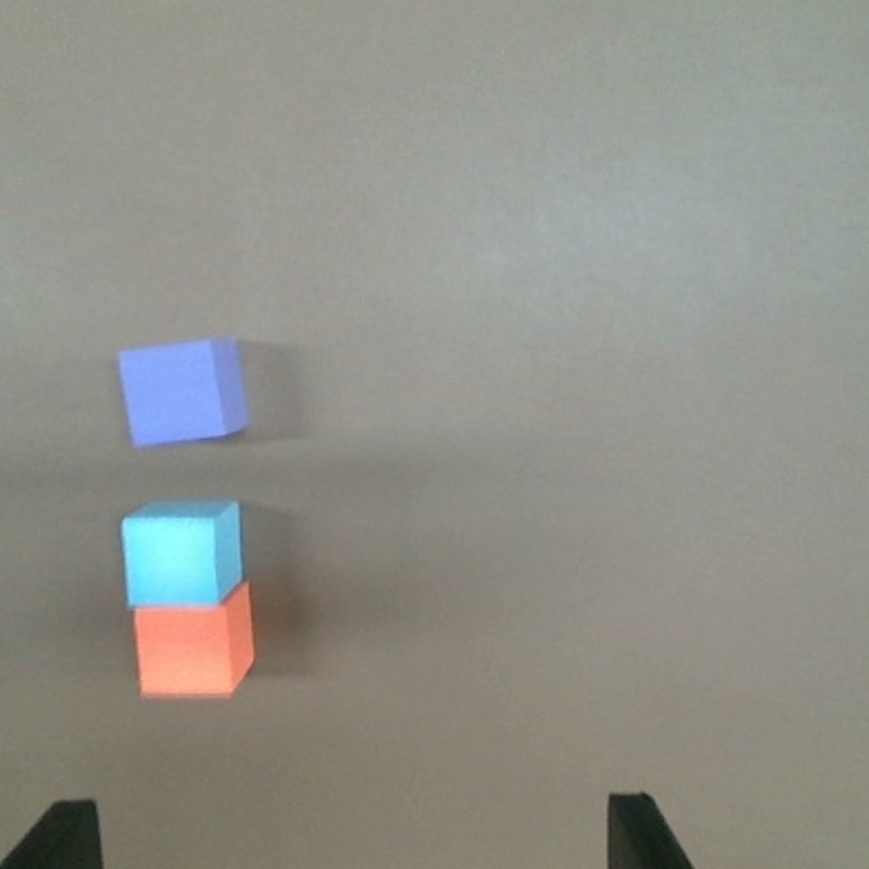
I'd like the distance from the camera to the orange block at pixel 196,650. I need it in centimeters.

56.8

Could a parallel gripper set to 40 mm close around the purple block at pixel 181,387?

Nope

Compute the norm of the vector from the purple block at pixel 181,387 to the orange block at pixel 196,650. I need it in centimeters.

17.2

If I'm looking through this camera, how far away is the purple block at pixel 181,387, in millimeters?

533

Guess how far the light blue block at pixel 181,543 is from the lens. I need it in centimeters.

55.5

